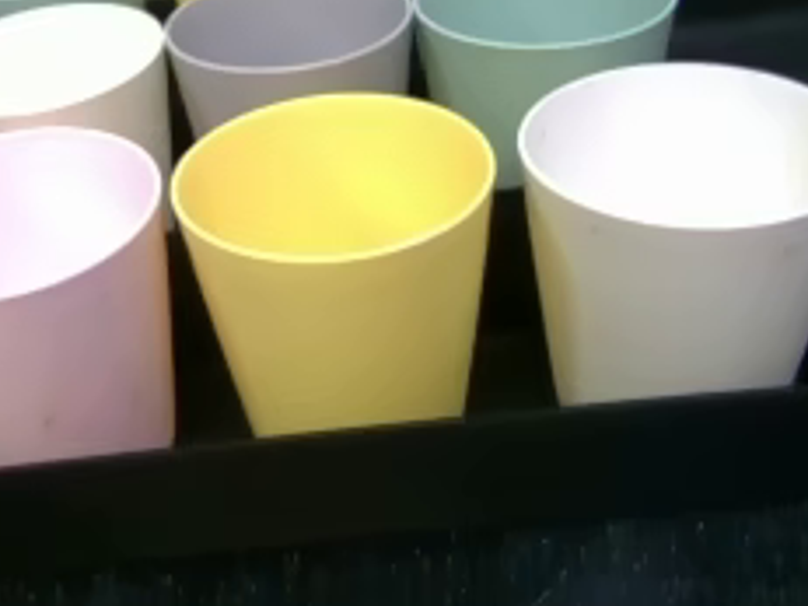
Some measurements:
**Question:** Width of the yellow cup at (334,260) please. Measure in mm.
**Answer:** It measures about 65 millimeters.

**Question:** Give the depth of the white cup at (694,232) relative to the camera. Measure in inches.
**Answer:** Maybe 9.2 inches.

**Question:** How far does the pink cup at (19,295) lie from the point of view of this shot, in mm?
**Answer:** Looks like 241 millimeters.

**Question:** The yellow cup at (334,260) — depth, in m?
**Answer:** Looks like 0.236 meters.

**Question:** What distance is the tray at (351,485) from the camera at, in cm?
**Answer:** Estimated at 26.8 centimeters.

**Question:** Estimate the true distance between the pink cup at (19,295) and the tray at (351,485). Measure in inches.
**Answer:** Best guess: 3.6 inches.

